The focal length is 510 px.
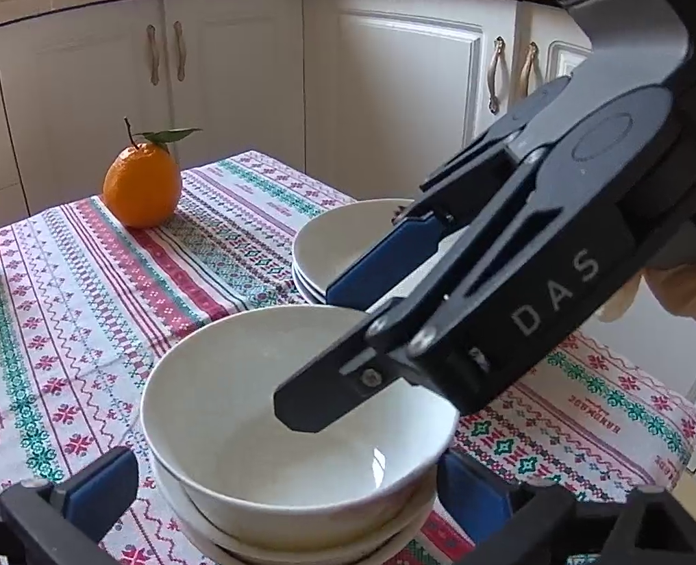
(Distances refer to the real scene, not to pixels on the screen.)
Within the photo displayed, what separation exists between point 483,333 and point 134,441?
0.228 meters

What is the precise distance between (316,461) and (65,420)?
0.175 metres

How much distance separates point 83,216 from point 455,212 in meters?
0.445

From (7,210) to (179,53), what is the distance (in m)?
0.525

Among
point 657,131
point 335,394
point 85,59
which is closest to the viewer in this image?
point 657,131

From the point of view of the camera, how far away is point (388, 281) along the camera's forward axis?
0.205m

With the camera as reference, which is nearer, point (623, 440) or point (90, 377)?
point (623, 440)

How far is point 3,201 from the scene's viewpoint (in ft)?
3.014

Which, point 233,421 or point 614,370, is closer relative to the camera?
point 233,421

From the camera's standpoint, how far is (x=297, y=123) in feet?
4.424

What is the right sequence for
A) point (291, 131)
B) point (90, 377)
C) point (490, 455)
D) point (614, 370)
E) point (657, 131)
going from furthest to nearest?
point (291, 131) → point (614, 370) → point (90, 377) → point (490, 455) → point (657, 131)

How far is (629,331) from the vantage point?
81.4 cm

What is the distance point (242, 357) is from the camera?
0.194m

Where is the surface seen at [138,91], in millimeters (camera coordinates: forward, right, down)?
(1030, -457, -443)

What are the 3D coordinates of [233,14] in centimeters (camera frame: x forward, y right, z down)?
(108.1, -25.4, -64.7)

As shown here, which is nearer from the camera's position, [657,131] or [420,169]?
[657,131]

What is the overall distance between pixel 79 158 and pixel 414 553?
3.575ft

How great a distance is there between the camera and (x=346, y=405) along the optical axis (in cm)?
13.5

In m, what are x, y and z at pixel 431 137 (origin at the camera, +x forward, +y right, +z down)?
(1.033, 0.177, -0.304)

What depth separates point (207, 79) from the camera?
1.125 m

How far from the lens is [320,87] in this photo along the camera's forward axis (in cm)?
126.0

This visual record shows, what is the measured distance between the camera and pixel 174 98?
109.3cm
